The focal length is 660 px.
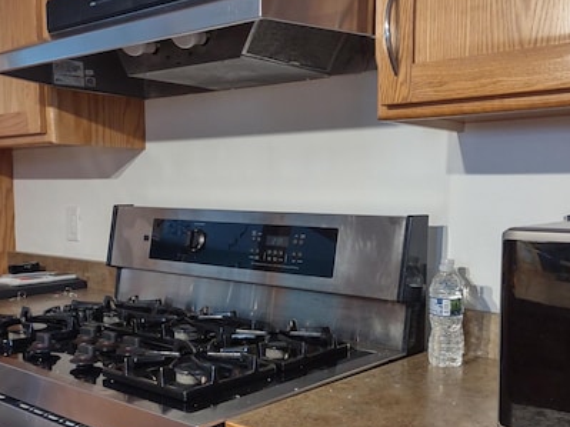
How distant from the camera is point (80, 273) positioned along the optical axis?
84.7 inches

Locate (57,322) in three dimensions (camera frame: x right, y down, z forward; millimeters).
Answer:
(-490, 236, 1454)

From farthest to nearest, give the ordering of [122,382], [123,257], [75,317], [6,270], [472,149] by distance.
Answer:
[6,270] → [123,257] → [75,317] → [472,149] → [122,382]

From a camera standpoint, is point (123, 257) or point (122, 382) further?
point (123, 257)

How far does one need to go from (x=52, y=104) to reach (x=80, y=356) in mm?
873

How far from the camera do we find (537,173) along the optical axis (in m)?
1.17

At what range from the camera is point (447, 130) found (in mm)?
1263

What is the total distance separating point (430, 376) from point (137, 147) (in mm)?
1193

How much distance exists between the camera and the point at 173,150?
6.16ft

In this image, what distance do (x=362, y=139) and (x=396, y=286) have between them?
1.18 ft

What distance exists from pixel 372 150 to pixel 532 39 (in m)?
0.56

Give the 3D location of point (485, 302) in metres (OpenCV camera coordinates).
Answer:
(0.38, 0.17, 1.24)

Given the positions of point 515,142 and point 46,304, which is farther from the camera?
point 46,304

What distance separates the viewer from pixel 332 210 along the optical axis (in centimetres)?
148

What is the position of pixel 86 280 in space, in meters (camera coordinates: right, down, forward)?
(-0.62, 0.21, 2.12)

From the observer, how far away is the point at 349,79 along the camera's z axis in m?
1.43

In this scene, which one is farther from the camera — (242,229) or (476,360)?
(242,229)

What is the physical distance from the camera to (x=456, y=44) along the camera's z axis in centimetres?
95

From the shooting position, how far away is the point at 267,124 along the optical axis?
1.61 meters

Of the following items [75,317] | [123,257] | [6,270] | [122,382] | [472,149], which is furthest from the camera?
[6,270]

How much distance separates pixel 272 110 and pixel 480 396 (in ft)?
2.85

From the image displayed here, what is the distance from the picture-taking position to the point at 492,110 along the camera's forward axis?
3.05 ft

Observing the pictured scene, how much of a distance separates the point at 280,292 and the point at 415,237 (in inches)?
13.3
